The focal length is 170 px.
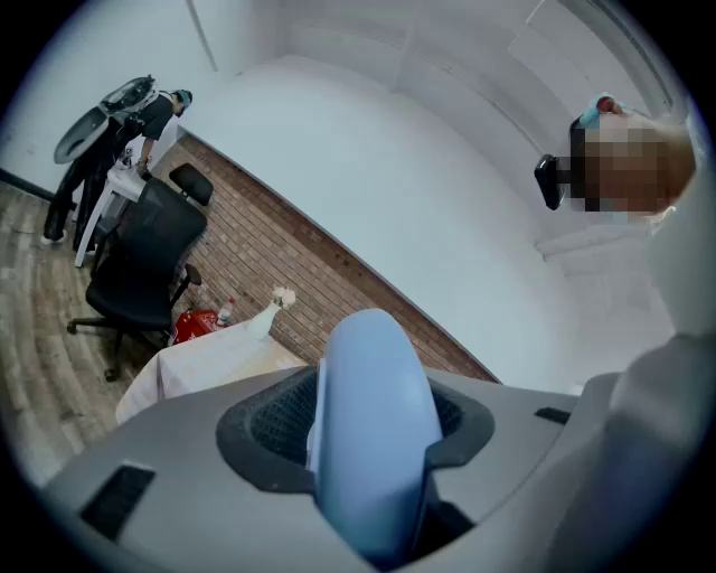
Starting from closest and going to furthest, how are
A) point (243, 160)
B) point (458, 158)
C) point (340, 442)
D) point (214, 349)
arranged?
point (340, 442), point (214, 349), point (243, 160), point (458, 158)

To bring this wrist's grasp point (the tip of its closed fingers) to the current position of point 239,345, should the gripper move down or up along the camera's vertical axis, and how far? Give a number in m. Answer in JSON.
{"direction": "down", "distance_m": 0.209}

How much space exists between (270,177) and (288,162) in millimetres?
174

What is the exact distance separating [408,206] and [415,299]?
0.642 meters

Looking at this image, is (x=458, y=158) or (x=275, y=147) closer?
(x=275, y=147)

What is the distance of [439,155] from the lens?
1.188 m

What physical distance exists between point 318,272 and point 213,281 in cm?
81.3

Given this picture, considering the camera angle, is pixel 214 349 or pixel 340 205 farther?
pixel 340 205

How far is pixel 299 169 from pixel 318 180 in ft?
0.597

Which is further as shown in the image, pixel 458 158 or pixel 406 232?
pixel 458 158

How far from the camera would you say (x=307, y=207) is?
3.316ft

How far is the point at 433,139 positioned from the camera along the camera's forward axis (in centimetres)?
120.8

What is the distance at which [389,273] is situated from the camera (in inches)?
40.51

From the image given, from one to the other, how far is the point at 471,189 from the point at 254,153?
181.9 centimetres

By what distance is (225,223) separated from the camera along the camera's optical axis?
1093mm

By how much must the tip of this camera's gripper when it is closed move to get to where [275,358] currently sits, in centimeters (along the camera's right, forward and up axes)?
(-41.4, 64.3, -31.2)

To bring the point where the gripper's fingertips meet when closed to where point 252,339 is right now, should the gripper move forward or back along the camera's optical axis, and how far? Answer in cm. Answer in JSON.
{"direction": "forward", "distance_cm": 63.2}

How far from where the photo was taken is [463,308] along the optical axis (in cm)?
107.2

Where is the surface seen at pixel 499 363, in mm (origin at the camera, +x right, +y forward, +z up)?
(1159, 1074, -641)

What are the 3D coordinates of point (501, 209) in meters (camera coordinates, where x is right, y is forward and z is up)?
(1.339, 1.218, 0.702)

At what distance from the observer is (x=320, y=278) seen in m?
1.127

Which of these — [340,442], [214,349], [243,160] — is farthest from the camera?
[243,160]

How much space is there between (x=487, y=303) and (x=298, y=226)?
1.524 m

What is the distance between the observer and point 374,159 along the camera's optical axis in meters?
1.109

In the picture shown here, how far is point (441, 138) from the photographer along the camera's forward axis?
122.4 cm

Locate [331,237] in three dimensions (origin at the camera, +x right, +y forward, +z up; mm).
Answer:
(-168, 1065, 306)

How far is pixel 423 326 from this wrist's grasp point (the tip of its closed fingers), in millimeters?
1209
